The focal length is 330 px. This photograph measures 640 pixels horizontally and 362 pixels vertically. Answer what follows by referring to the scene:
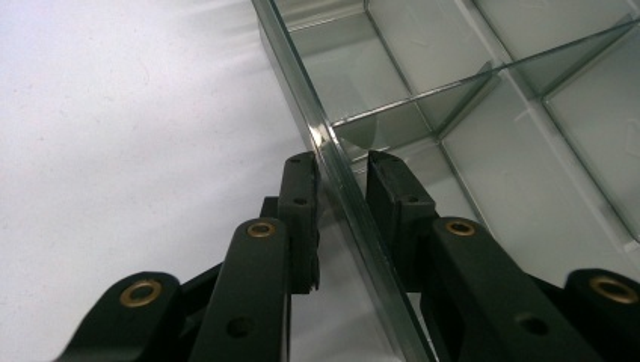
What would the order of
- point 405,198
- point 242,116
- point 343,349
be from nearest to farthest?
point 405,198
point 343,349
point 242,116

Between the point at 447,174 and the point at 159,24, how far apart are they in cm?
12.7

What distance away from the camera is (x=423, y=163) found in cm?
11.9

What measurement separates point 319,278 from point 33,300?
8.6cm

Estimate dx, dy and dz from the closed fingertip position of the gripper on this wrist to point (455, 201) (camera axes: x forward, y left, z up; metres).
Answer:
(0.004, -0.038, -0.005)

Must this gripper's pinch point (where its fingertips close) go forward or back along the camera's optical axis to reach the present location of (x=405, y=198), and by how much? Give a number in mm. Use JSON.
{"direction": "back", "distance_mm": 36}

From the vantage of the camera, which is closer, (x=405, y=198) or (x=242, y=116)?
(x=405, y=198)

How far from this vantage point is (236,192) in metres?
0.112

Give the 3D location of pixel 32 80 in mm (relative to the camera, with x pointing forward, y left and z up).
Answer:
(119, 105, 37)

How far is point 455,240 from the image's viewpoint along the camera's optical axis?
0.215 feet

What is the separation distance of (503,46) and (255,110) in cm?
10.8

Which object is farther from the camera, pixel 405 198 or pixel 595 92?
pixel 595 92

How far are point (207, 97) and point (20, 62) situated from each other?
0.070 meters

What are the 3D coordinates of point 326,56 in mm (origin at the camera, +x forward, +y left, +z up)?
(131, -3, 50)

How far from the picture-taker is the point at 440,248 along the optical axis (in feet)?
0.215

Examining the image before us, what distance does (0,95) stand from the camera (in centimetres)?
11.6

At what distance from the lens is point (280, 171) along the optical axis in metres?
0.116

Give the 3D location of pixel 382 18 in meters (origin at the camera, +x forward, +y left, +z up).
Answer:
(0.131, -0.025, 0.065)

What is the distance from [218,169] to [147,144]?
0.027m

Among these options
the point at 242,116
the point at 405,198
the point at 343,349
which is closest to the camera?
the point at 405,198

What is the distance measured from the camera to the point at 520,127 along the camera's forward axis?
87mm

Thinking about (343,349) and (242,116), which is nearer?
(343,349)

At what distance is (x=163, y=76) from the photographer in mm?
124

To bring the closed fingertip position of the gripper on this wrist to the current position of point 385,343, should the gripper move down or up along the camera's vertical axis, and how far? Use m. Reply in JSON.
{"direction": "down", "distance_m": 0.048}

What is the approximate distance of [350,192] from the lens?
6.7cm

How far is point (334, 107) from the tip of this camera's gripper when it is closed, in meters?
0.033

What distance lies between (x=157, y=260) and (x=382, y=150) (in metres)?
0.081
